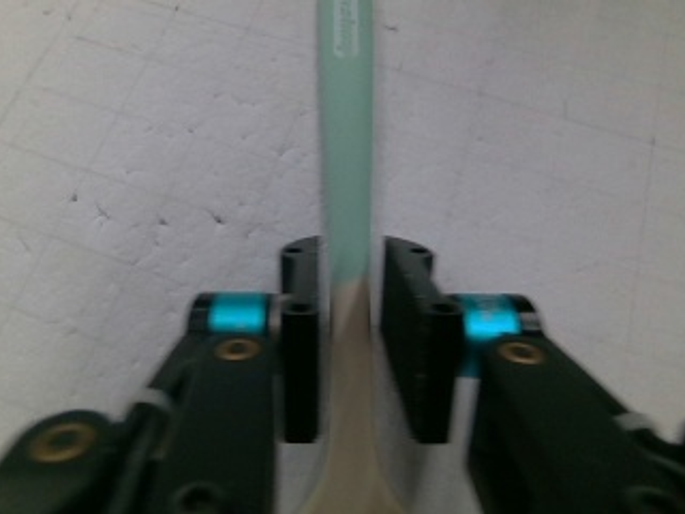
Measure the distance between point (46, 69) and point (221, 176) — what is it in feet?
0.213

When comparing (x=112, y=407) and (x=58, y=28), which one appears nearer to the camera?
(x=112, y=407)

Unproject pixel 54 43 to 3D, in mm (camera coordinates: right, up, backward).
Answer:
(-87, 64, -133)

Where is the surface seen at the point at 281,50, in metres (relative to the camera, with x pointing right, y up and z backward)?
(-0.018, 0.061, -0.137)

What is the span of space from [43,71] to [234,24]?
0.058 metres

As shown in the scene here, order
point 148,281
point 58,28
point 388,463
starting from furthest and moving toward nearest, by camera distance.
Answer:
1. point 58,28
2. point 148,281
3. point 388,463

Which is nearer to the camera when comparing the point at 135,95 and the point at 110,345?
the point at 110,345

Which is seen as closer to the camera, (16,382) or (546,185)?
(16,382)

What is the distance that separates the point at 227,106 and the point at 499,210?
0.261 ft

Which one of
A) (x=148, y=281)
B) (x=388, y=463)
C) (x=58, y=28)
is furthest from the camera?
(x=58, y=28)

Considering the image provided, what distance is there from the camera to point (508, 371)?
6.4 centimetres

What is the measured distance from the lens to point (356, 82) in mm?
127

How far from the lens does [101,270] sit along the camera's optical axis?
0.369 feet

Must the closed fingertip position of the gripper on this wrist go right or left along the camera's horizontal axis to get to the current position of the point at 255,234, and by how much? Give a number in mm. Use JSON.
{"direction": "left", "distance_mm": 23}

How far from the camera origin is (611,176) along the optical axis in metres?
0.129

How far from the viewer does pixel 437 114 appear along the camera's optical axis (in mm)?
132

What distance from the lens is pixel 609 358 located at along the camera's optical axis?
114 millimetres

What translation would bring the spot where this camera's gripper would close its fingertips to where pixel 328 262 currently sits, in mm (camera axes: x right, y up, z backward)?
(-4, 6, 13)

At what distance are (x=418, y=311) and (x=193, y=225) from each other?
0.068 meters

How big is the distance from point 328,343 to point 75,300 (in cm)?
6.5

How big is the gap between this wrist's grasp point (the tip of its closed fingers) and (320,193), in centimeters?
2.4

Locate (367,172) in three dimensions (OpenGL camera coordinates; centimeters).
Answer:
(0.6, 2.1, -11.8)

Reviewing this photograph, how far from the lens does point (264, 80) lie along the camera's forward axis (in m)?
0.133

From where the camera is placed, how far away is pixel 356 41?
0.132 metres

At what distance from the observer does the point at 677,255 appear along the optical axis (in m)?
0.123

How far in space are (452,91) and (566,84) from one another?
3.3cm

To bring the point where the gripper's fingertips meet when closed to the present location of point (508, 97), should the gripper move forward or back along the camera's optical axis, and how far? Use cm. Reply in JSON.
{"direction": "forward", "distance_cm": 2.2}
